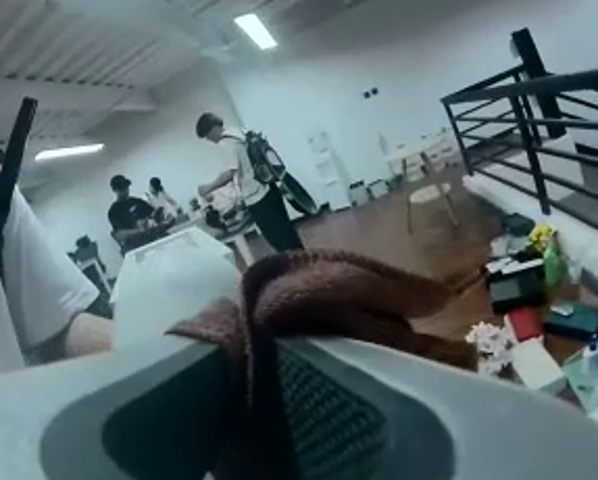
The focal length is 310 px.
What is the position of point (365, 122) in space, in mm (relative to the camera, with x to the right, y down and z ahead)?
(999, -1666, 4328)

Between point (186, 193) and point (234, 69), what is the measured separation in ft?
7.24

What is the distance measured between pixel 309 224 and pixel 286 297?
4487mm

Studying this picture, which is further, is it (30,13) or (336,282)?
(30,13)

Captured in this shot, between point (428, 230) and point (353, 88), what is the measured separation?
2.43m

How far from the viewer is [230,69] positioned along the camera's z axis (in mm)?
4223

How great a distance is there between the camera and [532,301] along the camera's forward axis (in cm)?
146.6

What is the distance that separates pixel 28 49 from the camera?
1.88 meters

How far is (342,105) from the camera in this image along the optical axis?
427.5 centimetres

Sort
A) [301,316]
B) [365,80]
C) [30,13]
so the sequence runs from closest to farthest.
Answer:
[301,316]
[30,13]
[365,80]

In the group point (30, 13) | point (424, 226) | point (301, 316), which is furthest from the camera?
point (424, 226)

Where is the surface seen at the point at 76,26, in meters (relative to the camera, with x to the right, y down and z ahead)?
(-1.999, -1.858, 1.969)

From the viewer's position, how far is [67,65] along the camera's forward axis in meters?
2.52

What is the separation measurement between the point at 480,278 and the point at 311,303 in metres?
2.15

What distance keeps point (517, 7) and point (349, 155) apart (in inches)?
127.92

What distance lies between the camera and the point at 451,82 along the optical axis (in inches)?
151.97

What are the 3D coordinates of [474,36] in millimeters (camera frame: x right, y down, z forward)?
(2505, -2627, 3515)

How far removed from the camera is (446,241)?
259.0 cm

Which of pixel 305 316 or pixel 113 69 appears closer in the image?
pixel 305 316

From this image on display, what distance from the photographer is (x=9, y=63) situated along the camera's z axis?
1.89m

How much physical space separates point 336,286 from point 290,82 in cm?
470.8

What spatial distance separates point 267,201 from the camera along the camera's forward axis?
2.66 m
